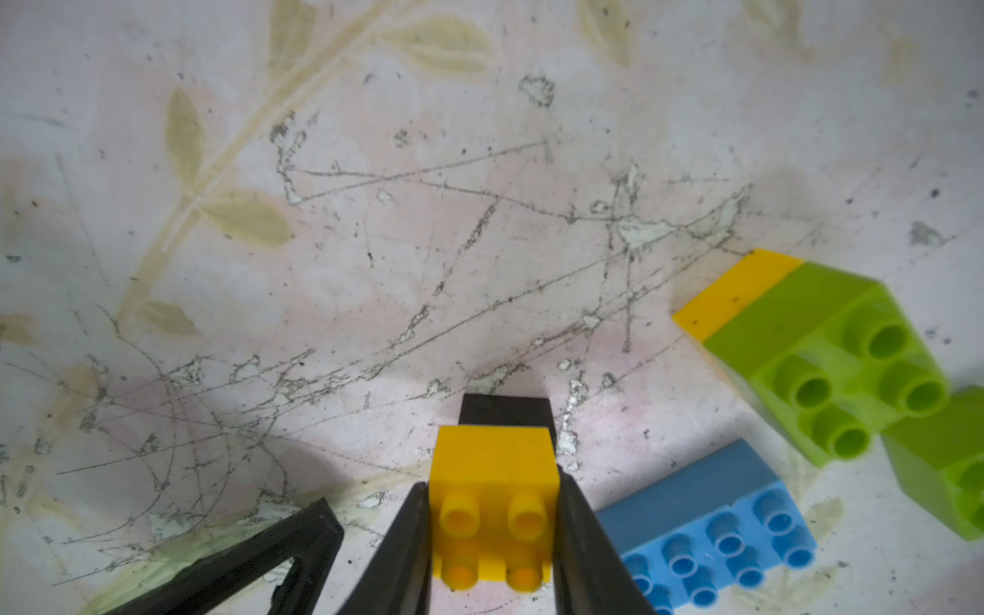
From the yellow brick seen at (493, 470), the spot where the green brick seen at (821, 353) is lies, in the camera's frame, 3 inches to the right, 1 inch up and 0 inches back.
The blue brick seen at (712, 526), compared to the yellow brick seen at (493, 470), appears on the right side in the image.
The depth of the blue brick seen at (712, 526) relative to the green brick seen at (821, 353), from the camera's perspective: farther.
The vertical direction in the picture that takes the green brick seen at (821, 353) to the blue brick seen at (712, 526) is down.
